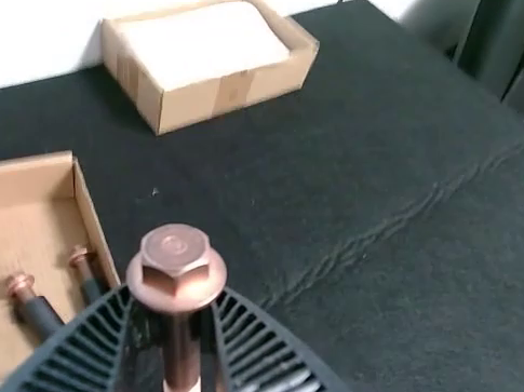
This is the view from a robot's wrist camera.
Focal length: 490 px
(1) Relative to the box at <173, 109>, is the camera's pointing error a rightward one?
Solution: Yes
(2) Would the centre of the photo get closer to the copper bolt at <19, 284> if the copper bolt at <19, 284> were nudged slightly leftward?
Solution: No
